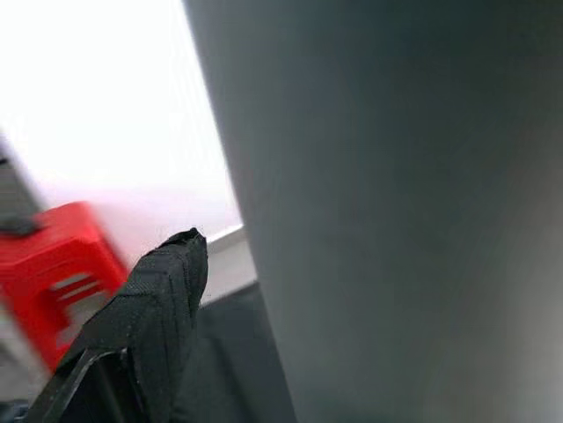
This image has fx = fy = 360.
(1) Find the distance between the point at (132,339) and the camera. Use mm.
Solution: 65 millimeters
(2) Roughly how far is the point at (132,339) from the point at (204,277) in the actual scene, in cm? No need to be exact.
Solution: 4 centimeters
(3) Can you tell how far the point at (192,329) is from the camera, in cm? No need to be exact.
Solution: 8 centimeters
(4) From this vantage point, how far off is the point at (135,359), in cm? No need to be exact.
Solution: 6 centimeters
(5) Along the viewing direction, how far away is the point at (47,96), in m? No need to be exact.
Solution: 0.83 meters
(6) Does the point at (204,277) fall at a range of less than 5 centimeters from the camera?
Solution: no
